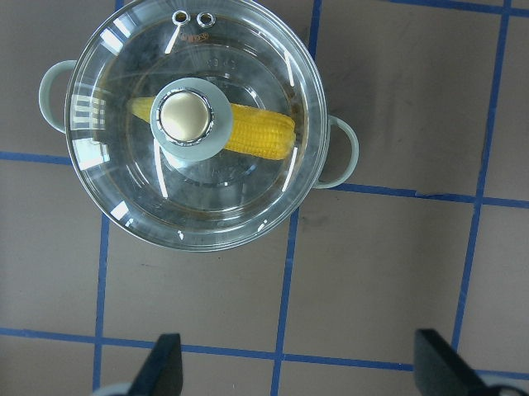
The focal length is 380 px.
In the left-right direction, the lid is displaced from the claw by 6.6 cm to the left.
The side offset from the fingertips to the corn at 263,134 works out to 1.6 cm to the left.
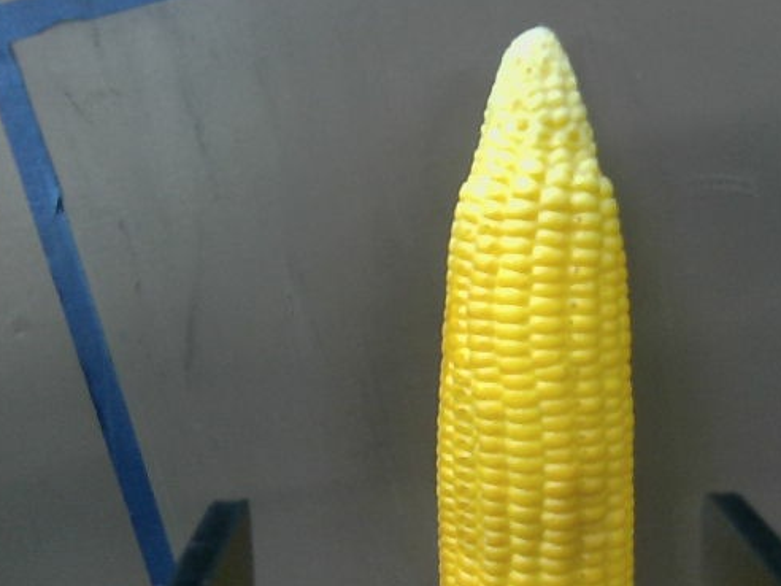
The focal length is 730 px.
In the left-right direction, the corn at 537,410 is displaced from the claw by 1.5 cm to the right.
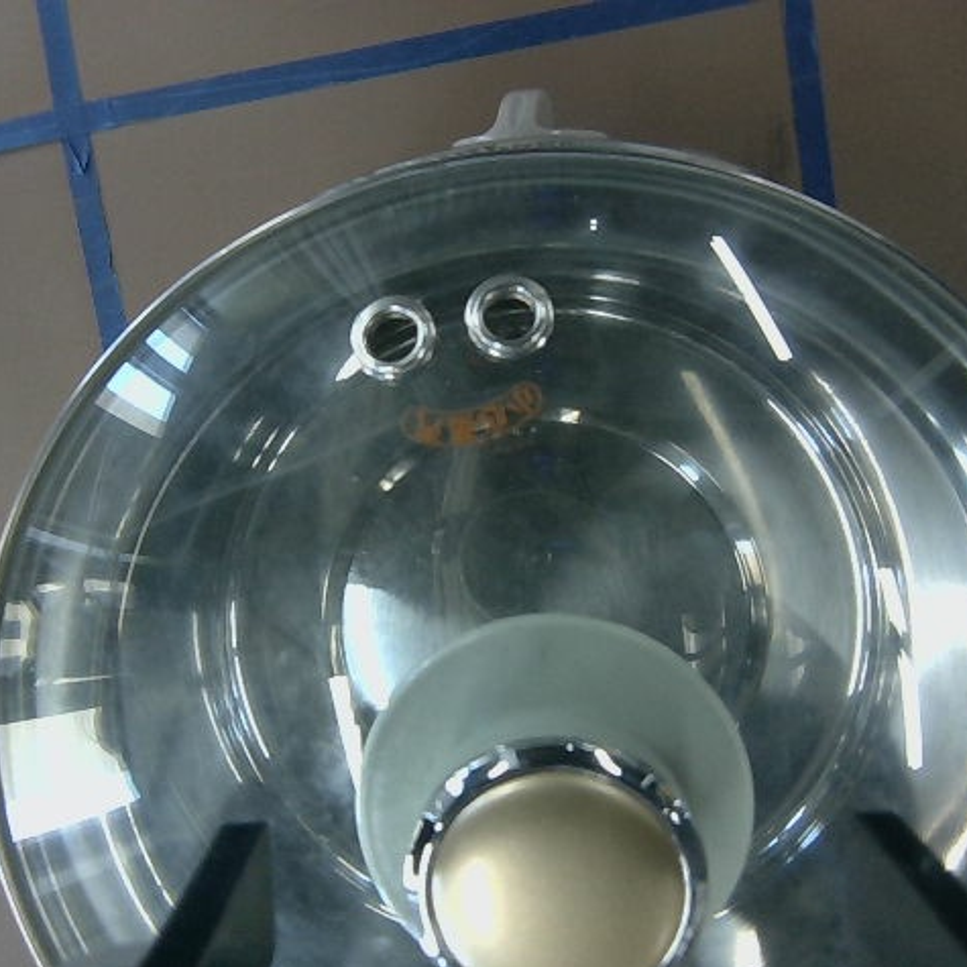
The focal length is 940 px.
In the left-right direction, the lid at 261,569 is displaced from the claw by 7.2 cm to the left.
